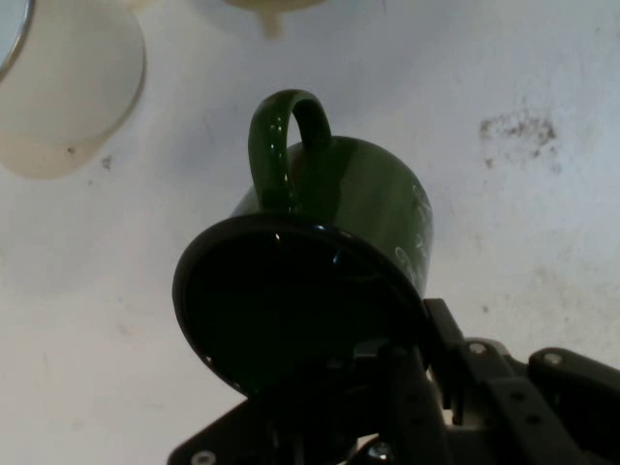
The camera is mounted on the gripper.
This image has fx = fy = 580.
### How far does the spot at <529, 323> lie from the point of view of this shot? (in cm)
27.7 cm

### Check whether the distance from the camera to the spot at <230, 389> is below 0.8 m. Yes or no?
yes

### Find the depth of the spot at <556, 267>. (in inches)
10.8 in

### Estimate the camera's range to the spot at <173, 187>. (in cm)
33.9 cm

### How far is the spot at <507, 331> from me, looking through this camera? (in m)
0.280 m

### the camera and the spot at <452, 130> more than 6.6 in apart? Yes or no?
yes

